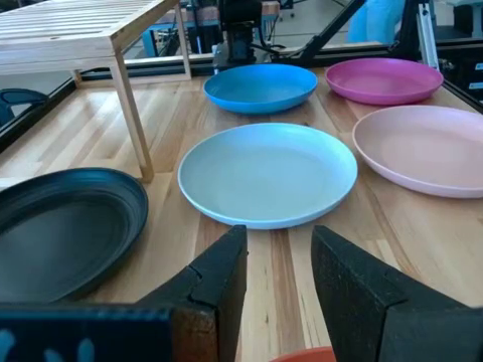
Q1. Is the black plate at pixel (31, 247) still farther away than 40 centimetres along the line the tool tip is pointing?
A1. No.

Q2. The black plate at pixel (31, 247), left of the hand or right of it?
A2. Left.

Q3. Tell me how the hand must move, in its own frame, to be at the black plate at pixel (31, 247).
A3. 22.5 centimetres left, 10.9 centimetres down, 17.4 centimetres forward.

